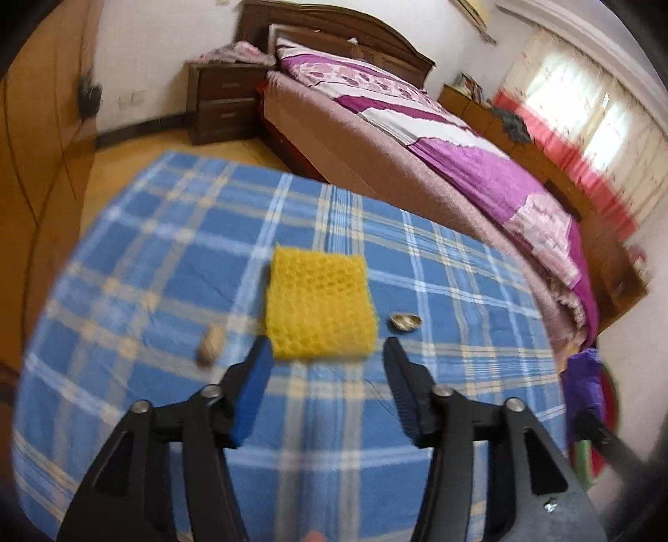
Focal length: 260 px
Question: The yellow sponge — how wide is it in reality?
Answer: 74 mm.

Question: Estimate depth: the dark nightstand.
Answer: 1086 mm.

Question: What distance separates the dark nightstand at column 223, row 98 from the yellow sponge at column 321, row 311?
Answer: 1488 mm.

